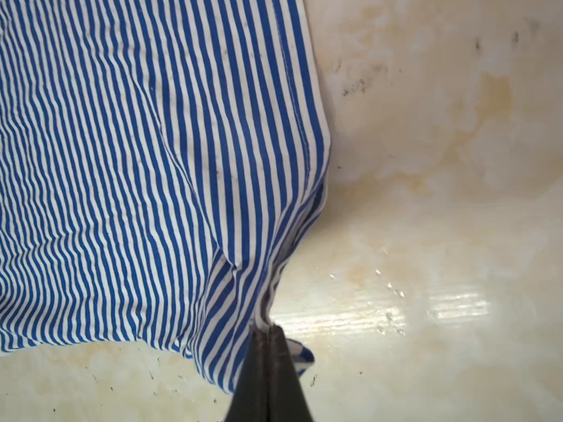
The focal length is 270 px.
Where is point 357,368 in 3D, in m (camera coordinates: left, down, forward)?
(-0.047, 0.091, 0.179)

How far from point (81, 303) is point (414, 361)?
26.8cm

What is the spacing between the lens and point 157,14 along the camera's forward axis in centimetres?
18.2

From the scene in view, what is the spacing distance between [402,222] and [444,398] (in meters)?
0.10

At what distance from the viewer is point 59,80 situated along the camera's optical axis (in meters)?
0.22

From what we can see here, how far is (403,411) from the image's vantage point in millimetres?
175

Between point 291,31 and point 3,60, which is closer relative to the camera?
point 291,31

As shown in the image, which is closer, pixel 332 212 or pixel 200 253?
pixel 332 212

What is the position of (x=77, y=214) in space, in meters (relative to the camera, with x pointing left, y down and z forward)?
(0.182, 0.003, 0.232)

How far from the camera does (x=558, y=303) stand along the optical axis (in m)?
0.14

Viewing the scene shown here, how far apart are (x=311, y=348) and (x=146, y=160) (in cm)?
17.4

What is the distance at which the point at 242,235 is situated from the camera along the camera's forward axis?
184mm

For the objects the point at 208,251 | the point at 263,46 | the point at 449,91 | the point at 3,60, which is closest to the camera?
the point at 449,91

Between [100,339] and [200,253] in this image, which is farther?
[100,339]

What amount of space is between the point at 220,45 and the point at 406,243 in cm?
16.6

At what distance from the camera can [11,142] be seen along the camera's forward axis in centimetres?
24.7

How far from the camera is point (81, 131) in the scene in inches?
8.60

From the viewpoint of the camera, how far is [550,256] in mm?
142

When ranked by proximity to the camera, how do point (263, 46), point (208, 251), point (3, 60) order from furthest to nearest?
point (3, 60) > point (208, 251) > point (263, 46)

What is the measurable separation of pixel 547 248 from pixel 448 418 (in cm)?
10.4

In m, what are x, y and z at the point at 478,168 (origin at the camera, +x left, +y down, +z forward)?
(-0.102, -0.021, 0.144)

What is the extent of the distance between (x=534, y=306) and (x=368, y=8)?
0.561 feet

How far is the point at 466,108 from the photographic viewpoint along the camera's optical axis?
0.14m
